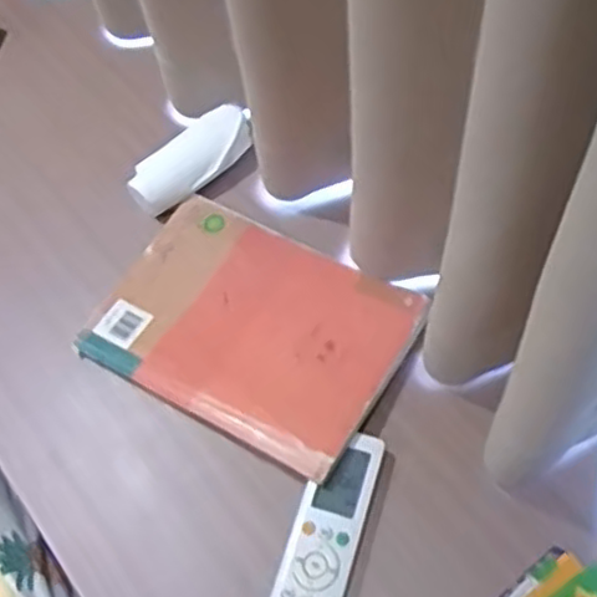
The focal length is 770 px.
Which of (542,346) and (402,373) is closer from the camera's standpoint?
(542,346)

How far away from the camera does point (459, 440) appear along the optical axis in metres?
0.64

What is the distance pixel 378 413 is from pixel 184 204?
27.7cm

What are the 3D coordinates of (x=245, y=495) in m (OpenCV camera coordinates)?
(-0.040, 0.150, 0.608)

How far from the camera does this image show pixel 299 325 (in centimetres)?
66.5

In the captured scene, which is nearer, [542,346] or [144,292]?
[542,346]

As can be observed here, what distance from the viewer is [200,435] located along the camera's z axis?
2.093ft

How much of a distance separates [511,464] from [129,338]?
1.106ft

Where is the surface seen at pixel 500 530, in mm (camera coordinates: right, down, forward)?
(154, 175, 596)

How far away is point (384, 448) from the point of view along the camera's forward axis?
612 mm

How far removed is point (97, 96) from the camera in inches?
44.38

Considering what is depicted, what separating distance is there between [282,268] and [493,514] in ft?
0.89

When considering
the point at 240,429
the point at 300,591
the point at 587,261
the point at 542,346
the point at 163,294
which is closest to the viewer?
the point at 587,261

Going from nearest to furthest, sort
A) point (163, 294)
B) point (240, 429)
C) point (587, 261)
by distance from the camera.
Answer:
point (587, 261), point (240, 429), point (163, 294)

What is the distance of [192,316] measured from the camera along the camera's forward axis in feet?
2.25

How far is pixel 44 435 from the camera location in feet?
2.43

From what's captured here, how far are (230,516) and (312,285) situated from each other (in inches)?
7.99

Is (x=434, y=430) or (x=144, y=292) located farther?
(x=144, y=292)

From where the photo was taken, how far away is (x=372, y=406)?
2.048ft

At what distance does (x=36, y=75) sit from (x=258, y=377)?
2.162 ft

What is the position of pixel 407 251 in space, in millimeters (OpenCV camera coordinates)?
(94, -40, 659)

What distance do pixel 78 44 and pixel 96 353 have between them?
0.57 meters

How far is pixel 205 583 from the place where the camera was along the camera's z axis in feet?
1.93
